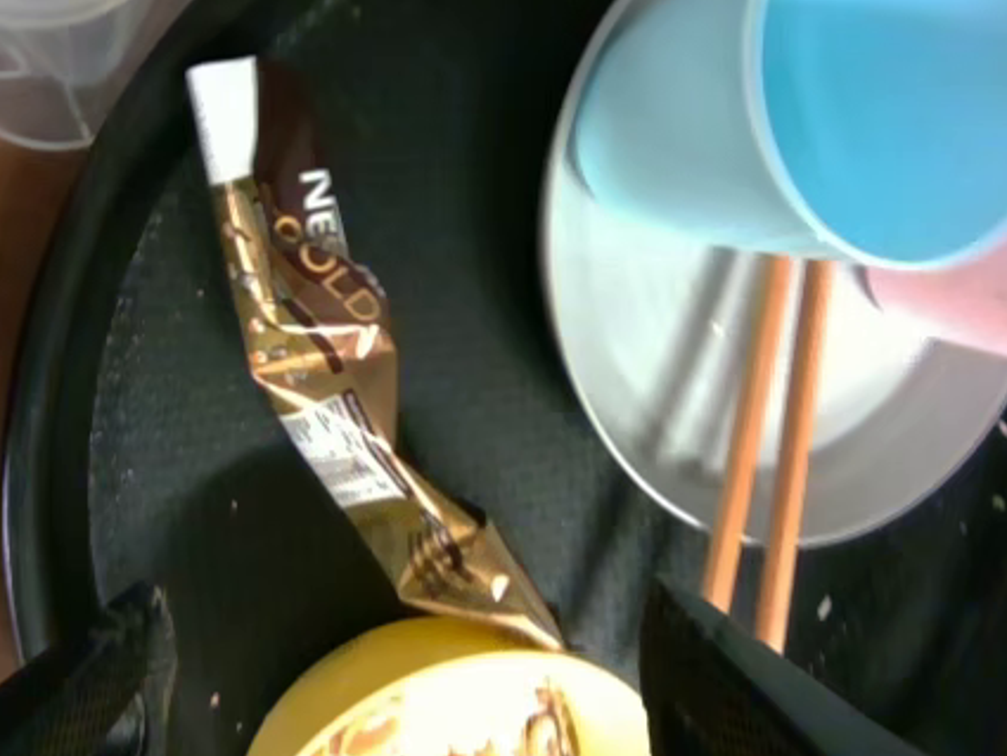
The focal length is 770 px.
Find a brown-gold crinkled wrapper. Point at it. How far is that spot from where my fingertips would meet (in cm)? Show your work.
Where the fingertips would meet: at (403, 619), depth ~ 9.5 cm
Brown-gold crinkled wrapper: at (311, 306), depth ~ 18.5 cm
Forward = object depth - fingertip depth = 18.5 - 9.5 = 9.0 cm
Right of the fingertips ~ -2.3 cm
Down from the fingertips ~ -4.3 cm
Total distance = sqrt(forward**2 + right**2 + down**2) = sqrt(9.0**2 + (-2.3)**2 + (-4.3)**2) = 10.2 cm
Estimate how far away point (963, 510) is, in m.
0.28
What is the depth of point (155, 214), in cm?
18.3
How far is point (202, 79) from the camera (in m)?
0.17
